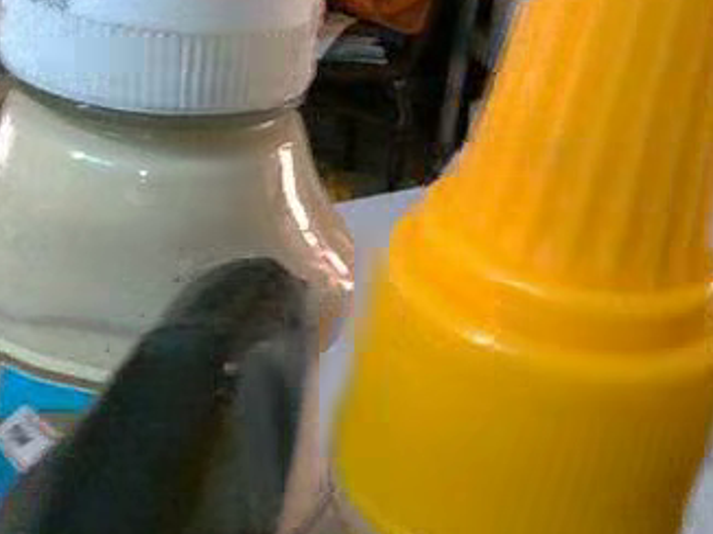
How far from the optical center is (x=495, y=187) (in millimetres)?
63

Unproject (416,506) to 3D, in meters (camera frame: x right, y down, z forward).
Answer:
(0.005, 0.019, 0.070)

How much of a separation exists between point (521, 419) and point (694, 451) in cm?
1.6

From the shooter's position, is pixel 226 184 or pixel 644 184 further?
pixel 226 184

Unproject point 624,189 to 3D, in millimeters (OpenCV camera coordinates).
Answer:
(18, -5, 59)

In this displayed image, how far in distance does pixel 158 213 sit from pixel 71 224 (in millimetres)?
11

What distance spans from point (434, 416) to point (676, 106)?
0.03 m

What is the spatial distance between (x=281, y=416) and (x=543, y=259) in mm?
34

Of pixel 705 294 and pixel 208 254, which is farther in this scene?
pixel 208 254

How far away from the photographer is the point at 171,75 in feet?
0.35

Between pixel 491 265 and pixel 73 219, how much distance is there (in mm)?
71

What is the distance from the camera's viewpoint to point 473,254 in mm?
64

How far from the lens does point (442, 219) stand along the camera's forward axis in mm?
67

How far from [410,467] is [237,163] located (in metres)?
0.06

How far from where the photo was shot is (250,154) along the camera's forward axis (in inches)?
4.68

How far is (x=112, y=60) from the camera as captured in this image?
0.11m

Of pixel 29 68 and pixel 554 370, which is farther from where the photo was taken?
pixel 29 68

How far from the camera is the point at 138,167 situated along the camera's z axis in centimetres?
11.4

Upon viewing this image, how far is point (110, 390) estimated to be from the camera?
2.84 inches

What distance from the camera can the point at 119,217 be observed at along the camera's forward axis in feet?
0.38

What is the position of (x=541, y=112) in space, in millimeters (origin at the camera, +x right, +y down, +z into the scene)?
(13, -11, 60)
